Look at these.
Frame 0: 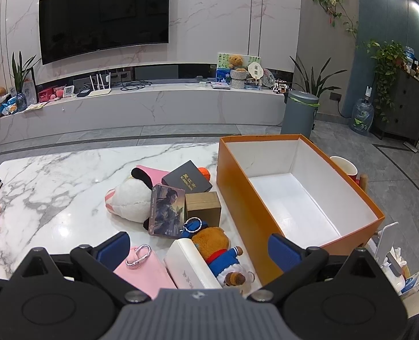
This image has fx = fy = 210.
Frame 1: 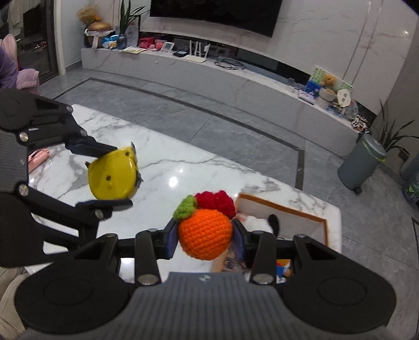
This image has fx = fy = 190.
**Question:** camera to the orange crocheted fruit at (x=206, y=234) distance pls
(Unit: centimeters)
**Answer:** About 11.1 cm from the camera.

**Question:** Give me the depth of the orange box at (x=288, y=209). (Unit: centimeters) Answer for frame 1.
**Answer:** The camera is 37.2 cm from the orange box at (x=288, y=209).

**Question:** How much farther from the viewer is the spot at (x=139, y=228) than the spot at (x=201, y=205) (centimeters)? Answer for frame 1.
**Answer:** That's about 27.3 cm.

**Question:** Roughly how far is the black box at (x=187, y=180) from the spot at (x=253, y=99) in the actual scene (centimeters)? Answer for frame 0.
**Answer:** ~161.7 cm

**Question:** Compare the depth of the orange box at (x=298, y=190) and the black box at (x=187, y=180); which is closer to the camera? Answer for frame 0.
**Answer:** Should be the black box.

